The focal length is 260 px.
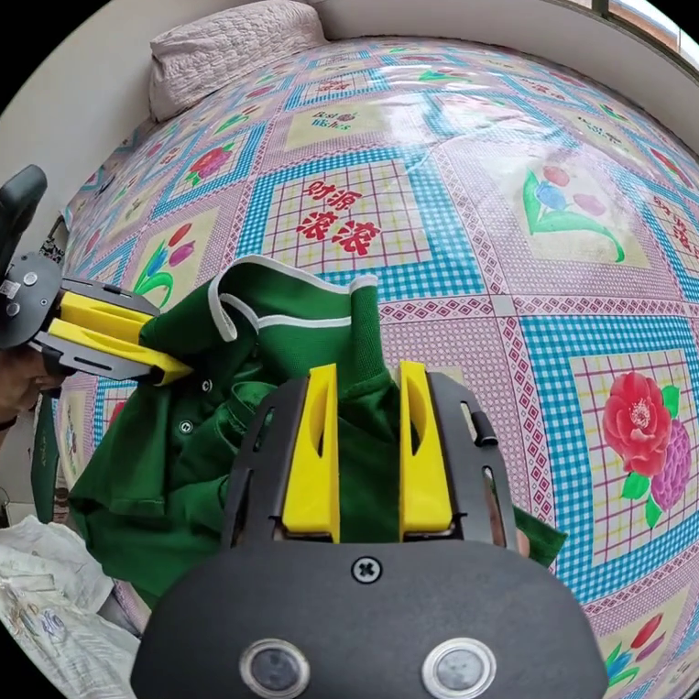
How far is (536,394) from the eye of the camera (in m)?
0.15

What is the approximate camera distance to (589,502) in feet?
0.37

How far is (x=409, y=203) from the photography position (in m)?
0.24

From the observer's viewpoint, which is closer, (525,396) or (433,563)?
(433,563)

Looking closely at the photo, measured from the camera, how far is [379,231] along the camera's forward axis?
9.33 inches

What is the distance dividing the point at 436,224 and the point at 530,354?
0.489 feet

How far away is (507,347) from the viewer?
17.2 cm

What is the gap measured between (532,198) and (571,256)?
0.283 feet

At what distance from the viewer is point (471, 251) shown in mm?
207

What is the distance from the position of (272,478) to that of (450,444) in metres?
0.06

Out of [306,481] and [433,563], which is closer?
[433,563]

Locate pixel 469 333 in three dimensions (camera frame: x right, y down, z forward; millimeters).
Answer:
(91, -13, 182)

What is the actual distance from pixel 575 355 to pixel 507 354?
0.207ft

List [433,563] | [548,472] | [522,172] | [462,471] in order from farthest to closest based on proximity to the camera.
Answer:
[522,172] > [548,472] > [462,471] > [433,563]

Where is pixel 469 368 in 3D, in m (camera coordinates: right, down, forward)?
(0.087, 0.013, 0.174)

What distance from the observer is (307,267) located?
0.24 metres

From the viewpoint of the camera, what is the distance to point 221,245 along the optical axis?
11.50 inches

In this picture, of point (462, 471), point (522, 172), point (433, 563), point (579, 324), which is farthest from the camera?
point (522, 172)

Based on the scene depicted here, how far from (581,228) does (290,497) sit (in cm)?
34.2

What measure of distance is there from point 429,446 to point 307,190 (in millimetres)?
324

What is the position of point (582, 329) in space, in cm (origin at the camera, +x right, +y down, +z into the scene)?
(19.3, -2.2, 16.0)

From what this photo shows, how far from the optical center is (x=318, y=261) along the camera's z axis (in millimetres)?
240

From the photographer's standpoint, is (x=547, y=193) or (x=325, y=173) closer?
(x=547, y=193)
